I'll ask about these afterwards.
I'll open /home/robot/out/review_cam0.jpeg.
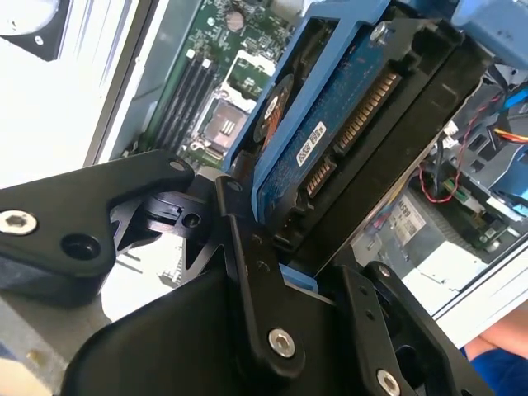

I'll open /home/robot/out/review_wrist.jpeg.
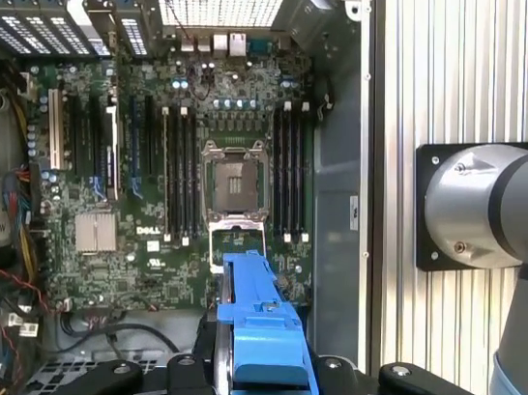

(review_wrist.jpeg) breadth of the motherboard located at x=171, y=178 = 313 millimetres
